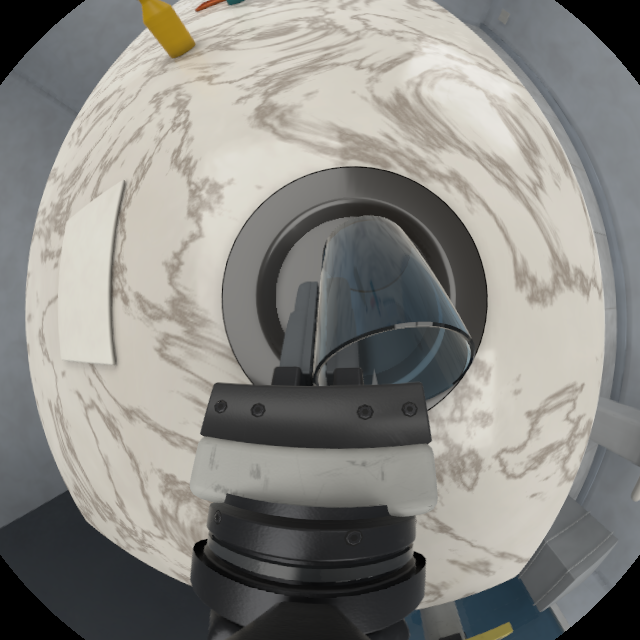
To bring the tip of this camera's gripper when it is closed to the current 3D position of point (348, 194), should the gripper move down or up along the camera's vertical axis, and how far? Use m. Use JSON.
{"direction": "up", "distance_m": 0.088}

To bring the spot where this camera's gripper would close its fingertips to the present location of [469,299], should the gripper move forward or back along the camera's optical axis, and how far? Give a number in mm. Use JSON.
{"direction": "forward", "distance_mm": 37}

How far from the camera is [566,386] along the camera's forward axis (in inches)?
6.52

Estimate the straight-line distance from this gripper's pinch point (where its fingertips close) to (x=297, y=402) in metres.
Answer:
0.074

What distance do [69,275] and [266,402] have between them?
0.436 meters

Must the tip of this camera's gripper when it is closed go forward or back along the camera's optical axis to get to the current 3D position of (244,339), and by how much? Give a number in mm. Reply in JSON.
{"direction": "forward", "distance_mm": 56}

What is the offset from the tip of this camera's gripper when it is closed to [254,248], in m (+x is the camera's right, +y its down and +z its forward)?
(-0.056, -0.043, 0.055)

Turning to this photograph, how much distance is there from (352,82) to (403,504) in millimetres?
365

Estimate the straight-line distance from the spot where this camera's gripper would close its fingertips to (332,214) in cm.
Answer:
9.1

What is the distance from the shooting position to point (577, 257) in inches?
6.33

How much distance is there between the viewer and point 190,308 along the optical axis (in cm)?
20.9

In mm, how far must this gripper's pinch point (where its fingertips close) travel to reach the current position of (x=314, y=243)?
78

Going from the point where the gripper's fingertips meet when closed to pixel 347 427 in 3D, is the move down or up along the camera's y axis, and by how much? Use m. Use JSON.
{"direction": "down", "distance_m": 0.044}

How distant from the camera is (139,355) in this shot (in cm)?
21.9

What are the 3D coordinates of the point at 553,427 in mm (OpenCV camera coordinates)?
(281, 129, 167)

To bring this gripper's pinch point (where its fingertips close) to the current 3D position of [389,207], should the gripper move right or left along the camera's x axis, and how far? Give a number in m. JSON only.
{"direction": "right", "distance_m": 0.054}

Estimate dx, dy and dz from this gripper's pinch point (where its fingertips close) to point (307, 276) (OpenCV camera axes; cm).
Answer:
(-1.3, -2.0, 6.2)

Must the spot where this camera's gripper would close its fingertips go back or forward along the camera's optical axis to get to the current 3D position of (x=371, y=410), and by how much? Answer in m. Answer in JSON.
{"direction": "back", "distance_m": 0.066}

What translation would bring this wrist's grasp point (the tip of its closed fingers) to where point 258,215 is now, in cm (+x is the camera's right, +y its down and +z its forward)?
(-5.4, -7.2, 5.3)

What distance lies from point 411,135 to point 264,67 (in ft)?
0.811
